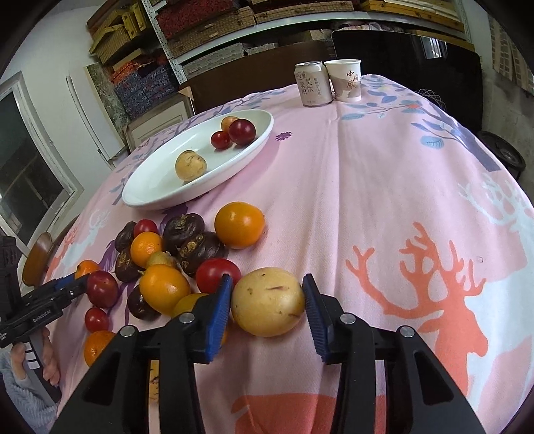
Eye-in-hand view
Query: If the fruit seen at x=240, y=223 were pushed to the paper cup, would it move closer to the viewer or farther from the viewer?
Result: Farther
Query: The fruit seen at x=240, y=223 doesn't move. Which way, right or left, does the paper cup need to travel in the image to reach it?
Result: Left
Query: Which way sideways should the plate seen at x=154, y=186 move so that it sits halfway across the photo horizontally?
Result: Right
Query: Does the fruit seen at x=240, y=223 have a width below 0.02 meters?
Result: No
